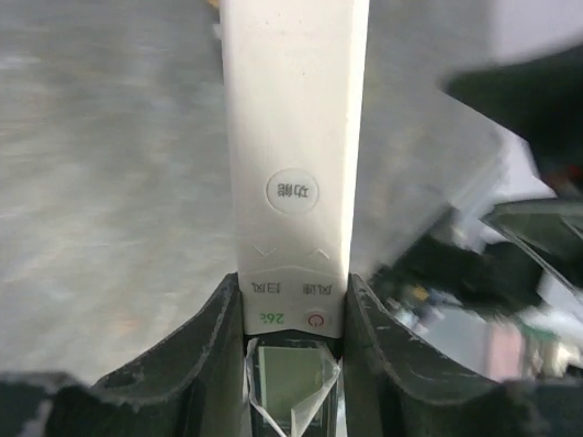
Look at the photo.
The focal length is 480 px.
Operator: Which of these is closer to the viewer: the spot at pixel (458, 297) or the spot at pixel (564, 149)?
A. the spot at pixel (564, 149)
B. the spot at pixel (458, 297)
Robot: A
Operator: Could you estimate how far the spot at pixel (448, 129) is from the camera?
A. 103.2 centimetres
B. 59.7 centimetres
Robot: B
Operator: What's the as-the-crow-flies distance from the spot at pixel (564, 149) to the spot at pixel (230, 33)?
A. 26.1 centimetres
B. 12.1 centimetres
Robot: A
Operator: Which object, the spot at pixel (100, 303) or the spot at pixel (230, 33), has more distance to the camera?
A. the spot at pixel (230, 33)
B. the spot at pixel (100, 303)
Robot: B
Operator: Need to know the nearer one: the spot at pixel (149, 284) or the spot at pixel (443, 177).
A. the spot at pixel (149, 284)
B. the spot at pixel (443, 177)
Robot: A
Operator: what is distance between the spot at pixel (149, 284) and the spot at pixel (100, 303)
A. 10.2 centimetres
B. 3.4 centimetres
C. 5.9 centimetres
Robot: B
